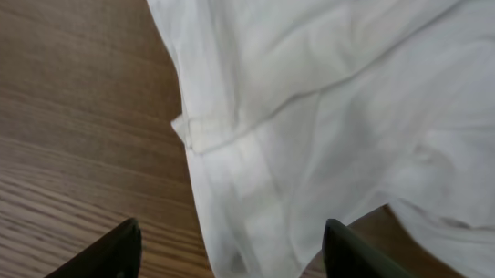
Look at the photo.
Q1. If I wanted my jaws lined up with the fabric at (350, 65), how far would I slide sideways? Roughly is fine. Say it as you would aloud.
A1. Right by eight centimetres.

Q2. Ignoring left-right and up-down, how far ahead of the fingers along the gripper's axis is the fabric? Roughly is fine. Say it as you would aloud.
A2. Thirteen centimetres.

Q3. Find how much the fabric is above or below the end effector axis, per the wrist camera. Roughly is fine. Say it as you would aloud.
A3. Up by two centimetres.

